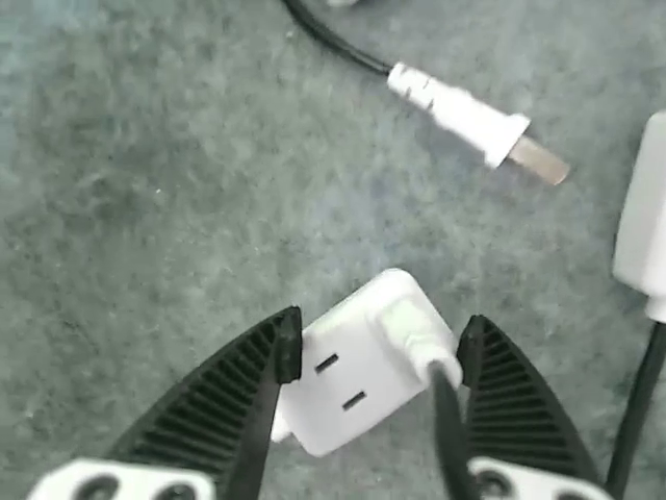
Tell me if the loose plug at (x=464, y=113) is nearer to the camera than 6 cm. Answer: no
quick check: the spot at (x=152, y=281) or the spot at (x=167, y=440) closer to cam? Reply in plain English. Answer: The spot at (x=152, y=281) and the spot at (x=167, y=440) differ in depth, and the closer of them is the spot at (x=167, y=440).
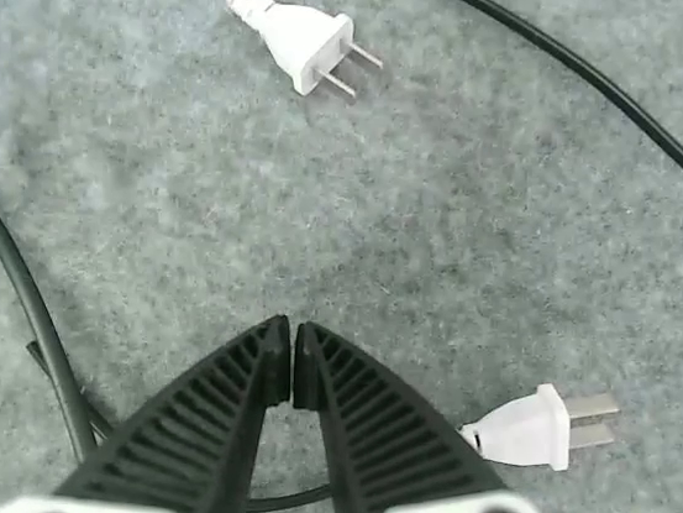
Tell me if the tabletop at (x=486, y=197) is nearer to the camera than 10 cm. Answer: no
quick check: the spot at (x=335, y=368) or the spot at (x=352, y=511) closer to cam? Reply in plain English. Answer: The spot at (x=335, y=368) and the spot at (x=352, y=511) differ in depth, and the closer of them is the spot at (x=352, y=511).
